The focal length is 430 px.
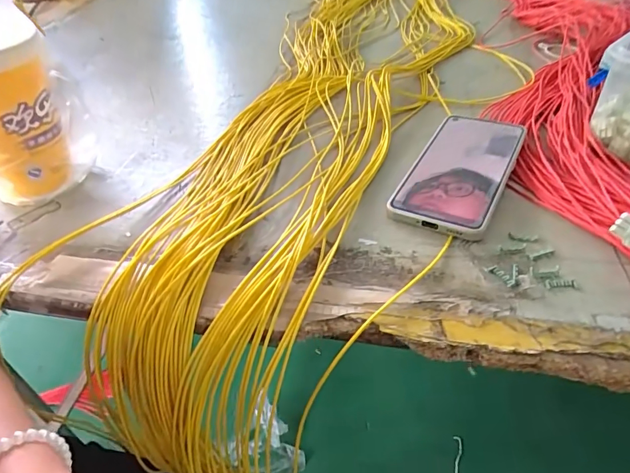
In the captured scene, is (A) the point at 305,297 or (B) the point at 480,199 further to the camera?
(B) the point at 480,199

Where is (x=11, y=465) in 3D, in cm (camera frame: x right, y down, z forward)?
(-13.7, 10.3, 19.6)

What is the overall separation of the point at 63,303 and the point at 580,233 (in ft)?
1.203

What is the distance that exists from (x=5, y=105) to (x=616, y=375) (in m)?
0.435

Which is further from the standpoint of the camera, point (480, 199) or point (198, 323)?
point (480, 199)

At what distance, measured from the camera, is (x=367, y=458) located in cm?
95.2

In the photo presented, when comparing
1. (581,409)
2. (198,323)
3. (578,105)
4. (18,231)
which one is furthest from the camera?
(581,409)

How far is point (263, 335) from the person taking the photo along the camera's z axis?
0.271m

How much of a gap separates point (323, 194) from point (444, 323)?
5.59 inches

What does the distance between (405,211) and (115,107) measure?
0.426 m

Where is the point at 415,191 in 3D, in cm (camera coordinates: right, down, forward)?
(8.2, -3.7, 35.3)

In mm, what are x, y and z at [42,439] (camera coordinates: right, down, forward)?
(-135, 100, 215)

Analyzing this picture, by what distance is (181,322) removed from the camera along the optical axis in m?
0.272

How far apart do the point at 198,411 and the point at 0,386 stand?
120 millimetres

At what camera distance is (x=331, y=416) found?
3.224 ft

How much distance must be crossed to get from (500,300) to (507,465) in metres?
0.834

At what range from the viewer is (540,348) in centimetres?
25.1

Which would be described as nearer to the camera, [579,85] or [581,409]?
[579,85]

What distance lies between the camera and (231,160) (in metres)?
0.402

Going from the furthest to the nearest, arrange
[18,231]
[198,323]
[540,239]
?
[18,231], [540,239], [198,323]

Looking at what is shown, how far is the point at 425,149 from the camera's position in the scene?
392 millimetres

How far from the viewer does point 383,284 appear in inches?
11.50

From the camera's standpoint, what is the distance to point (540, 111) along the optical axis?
0.434 meters
